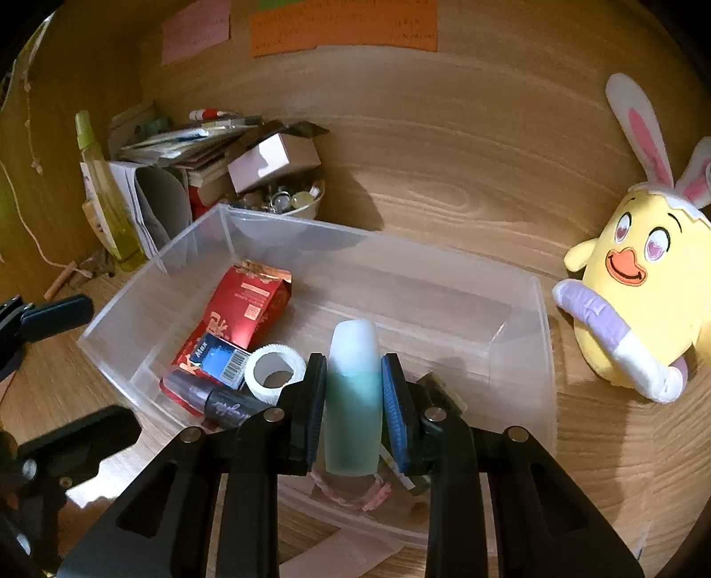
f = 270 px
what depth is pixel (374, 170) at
27.3 cm

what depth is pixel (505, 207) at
24.3 cm

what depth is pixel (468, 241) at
28.6 cm

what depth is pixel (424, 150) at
23.9 cm

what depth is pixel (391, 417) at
8.6 cm

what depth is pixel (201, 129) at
19.3 cm

